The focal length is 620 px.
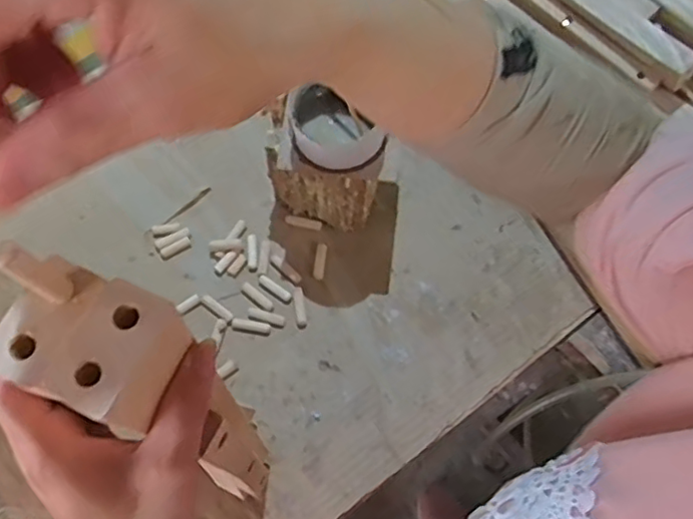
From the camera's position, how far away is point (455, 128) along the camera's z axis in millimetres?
252

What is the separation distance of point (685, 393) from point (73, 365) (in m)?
0.255

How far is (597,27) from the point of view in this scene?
755 mm

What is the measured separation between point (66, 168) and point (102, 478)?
14.2cm

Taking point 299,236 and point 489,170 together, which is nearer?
point 489,170

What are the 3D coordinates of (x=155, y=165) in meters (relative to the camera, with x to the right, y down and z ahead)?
(-0.222, -0.109, 0.708)

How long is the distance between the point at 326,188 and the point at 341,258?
0.086 meters

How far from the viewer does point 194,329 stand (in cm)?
63.4

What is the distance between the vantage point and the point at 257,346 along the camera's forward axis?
0.632 meters

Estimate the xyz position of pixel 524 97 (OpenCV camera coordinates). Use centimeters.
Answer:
(7.1, -6.5, 25.1)

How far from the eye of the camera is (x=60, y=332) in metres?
0.224

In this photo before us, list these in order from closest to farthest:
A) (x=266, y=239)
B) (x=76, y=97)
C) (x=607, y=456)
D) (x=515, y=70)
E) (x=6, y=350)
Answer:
1. (x=76, y=97)
2. (x=6, y=350)
3. (x=515, y=70)
4. (x=607, y=456)
5. (x=266, y=239)

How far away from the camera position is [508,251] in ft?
2.244

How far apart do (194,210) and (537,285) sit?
38.9 cm

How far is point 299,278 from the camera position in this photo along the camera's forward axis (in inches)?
26.01

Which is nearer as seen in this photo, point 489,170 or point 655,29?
point 489,170

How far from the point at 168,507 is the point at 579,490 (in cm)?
17.7

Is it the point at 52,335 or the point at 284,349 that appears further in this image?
the point at 284,349

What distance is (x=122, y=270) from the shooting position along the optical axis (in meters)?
0.658

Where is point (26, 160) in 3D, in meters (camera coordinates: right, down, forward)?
(-0.086, -0.026, 0.161)

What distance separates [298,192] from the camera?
64.7 centimetres

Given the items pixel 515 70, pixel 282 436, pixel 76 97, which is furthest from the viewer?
pixel 282 436

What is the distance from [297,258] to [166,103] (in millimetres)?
535
